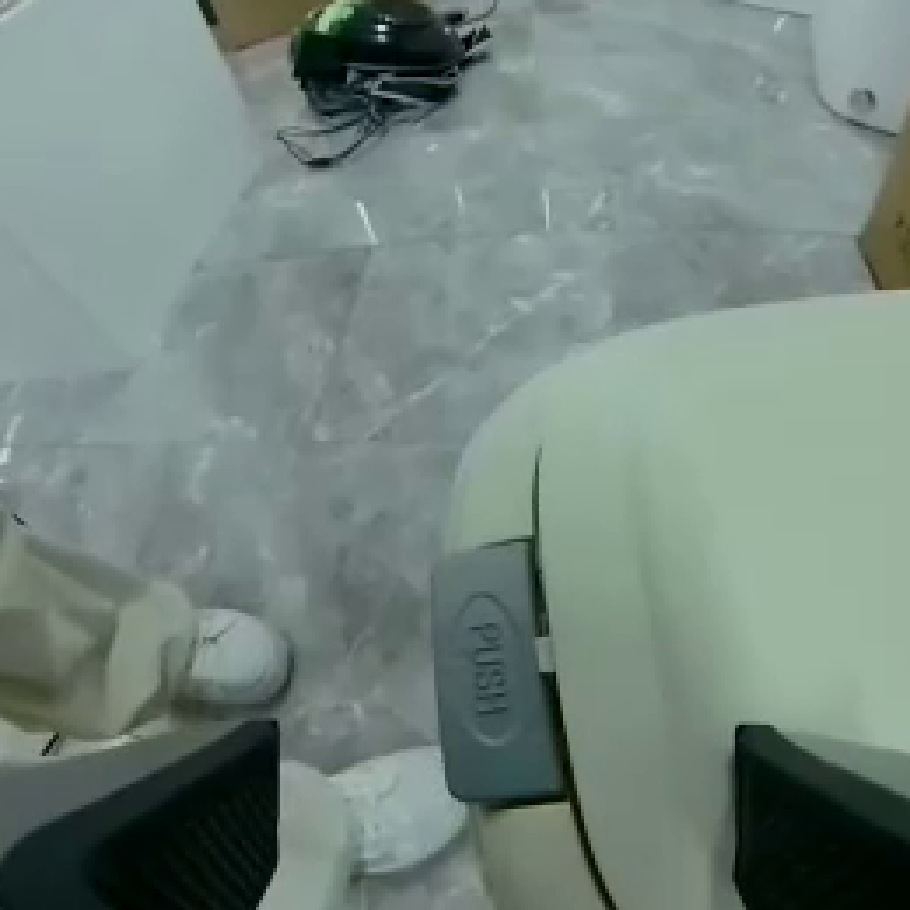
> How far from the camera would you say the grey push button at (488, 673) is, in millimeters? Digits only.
121
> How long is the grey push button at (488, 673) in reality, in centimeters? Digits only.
6.3
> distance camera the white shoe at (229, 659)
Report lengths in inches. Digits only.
19.1
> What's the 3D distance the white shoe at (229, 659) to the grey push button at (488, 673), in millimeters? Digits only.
473
